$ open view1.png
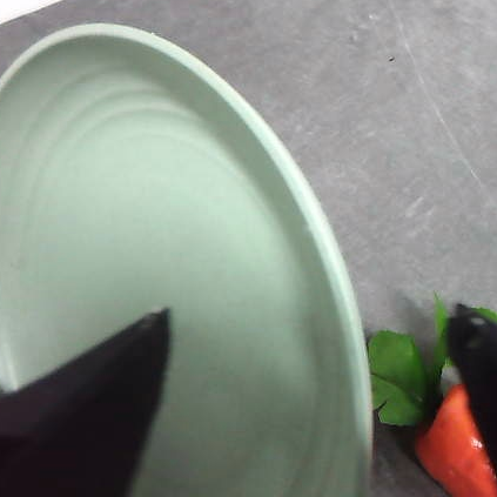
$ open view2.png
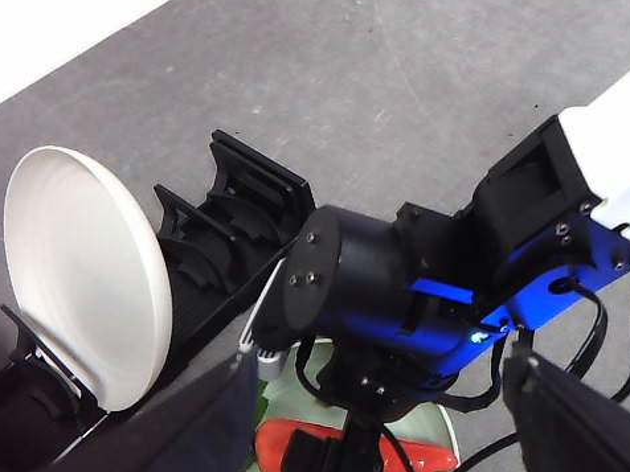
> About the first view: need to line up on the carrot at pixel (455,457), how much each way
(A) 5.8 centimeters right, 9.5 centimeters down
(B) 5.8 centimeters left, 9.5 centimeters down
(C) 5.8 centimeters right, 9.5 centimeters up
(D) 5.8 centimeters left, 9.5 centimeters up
A
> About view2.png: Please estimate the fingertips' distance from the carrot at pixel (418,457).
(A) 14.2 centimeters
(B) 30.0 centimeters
B
